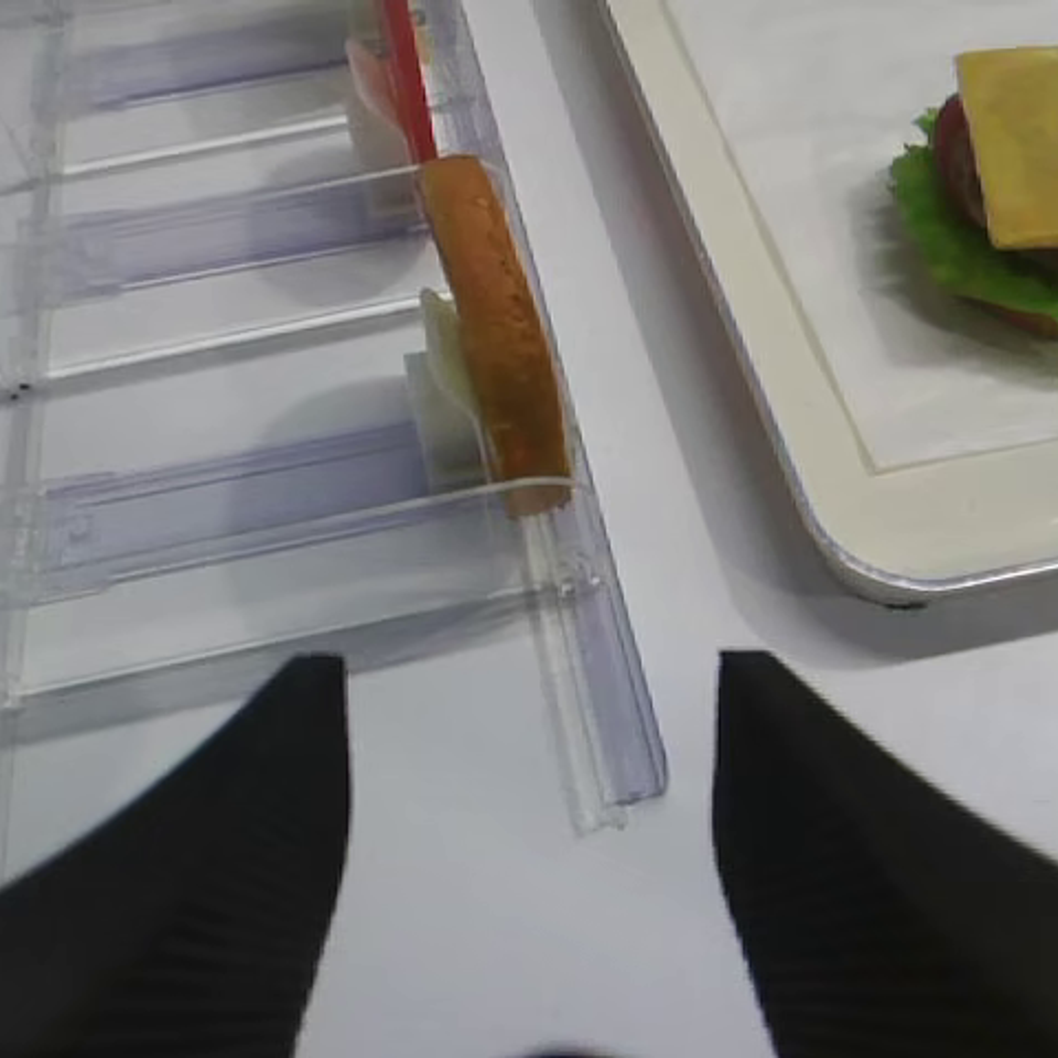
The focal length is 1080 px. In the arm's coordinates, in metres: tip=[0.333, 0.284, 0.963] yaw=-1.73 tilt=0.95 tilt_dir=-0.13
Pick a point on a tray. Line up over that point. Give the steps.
Tray: pixel (946, 527)
Spot straight below the gripper: (559, 969)
Error right in the picture ≈ 0.115 m
Error up in the picture ≈ 0.116 m
Picture right, in the arm's axes = (cos(yaw), sin(yaw)) = (cos(-1.73), sin(-1.73)) = (-0.159, -0.987)
Picture up, in the arm's axes = (-sin(yaw), cos(yaw)) = (0.987, -0.159)
Move = error right × picture right + error up × picture up = 0.115 × (-0.159, -0.987) + 0.116 × (0.987, -0.159) = (0.096, -0.132) m
Goal = tip + move = (0.333, 0.284) + (0.096, -0.132) = (0.429, 0.152) m
Length of the move = √(0.096² + (-0.132)²) = 0.163 m
Lined up already (within 0.02 m)? 0.163 ≥ 0.02, so no
